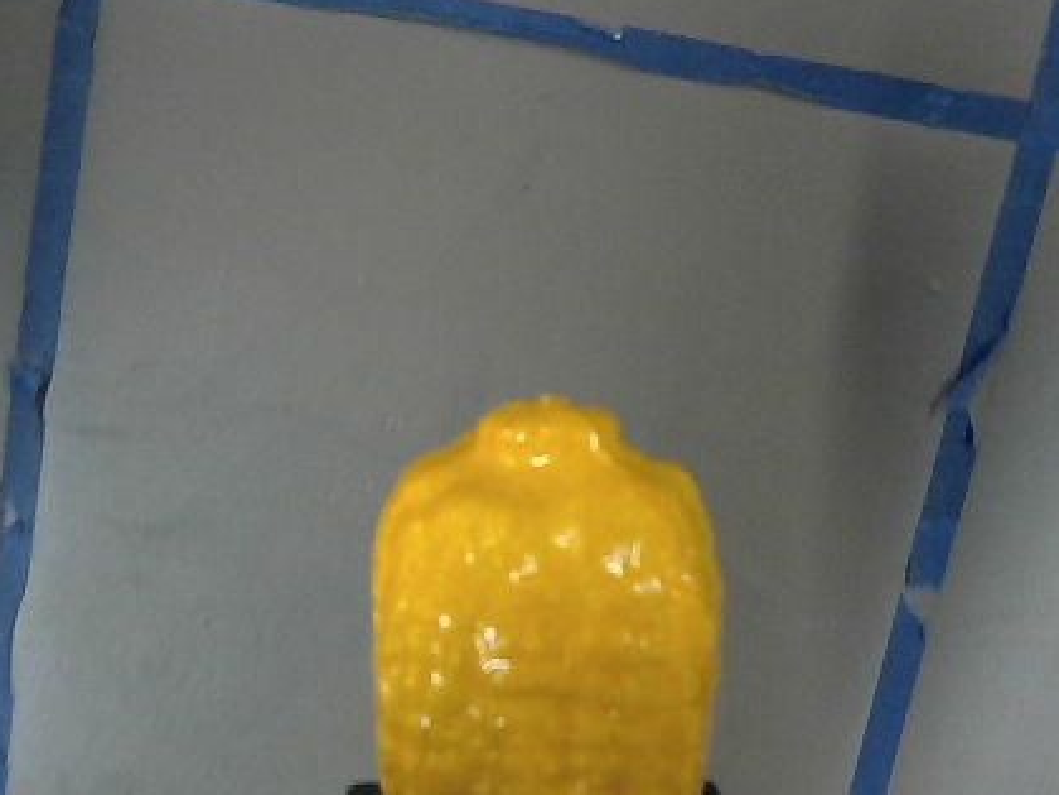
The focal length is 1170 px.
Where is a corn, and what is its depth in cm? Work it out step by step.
Pixel: (543, 571)
Opposite edges: (379, 718), (709, 718)
Size in the image = 709 - 379 = 330 px
Physical size ≈ 4.0 cm
Distance = focal length * physical size / size in the image = 1170 * 4.0 / 330 = 14.2 cm
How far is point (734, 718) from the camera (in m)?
0.312
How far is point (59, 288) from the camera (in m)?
0.297
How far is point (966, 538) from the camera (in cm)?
30.1
